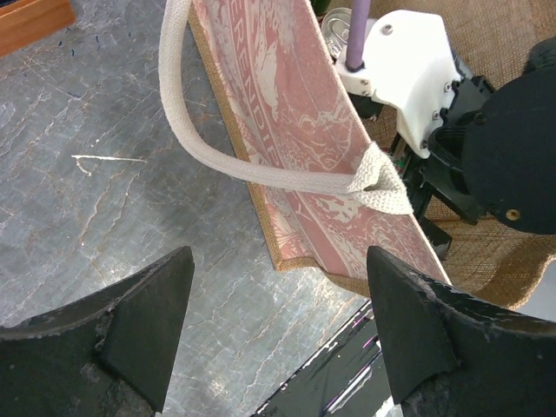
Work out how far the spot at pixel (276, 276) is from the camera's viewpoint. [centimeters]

Roughly 39.2 centimeters.

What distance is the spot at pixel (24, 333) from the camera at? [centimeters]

6.2 centimeters.

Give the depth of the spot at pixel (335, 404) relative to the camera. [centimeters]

The camera is 40.2 centimeters from the spot at pixel (335, 404).

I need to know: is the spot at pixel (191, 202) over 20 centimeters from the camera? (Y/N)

Y

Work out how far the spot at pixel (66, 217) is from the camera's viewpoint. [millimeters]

Roughly 325 millimeters.

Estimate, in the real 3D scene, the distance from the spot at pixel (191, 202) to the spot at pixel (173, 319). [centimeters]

~25.6 centimeters

